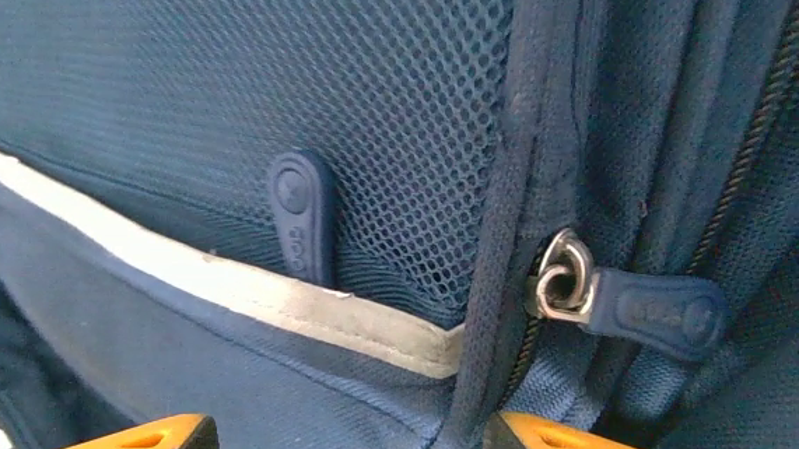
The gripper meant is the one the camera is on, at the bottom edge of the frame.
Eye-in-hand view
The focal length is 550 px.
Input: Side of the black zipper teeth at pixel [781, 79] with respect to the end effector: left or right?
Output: Right!
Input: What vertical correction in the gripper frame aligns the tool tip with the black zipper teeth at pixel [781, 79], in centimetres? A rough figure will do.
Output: Up: 6 cm.
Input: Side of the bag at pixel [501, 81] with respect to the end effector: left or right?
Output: Right!
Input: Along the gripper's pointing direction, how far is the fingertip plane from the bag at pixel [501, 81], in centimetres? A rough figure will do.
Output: Roughly 1 cm.
